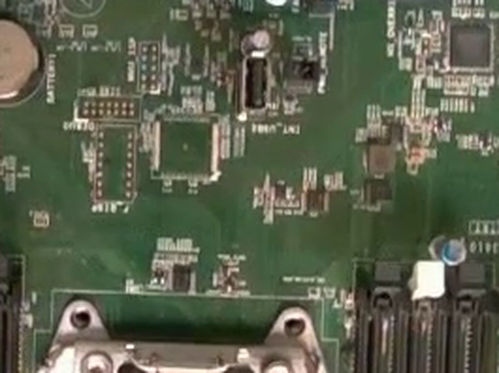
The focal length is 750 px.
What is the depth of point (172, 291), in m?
0.20
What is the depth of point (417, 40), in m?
0.20
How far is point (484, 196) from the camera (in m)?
0.20
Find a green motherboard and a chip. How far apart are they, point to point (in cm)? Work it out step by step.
Green motherboard: at (198, 147), depth ~ 19.6 cm
Chip: at (471, 53), depth ~ 19.5 cm
Difference in the image plane ~ 7.6 cm
Depth difference = 19.6 - 19.5 = 0.1 cm
Straight-line distance = sqrt(difference in the image plane**2 + depth difference**2) = sqrt(7.6**2 + 0.1**2) = 7.6 cm
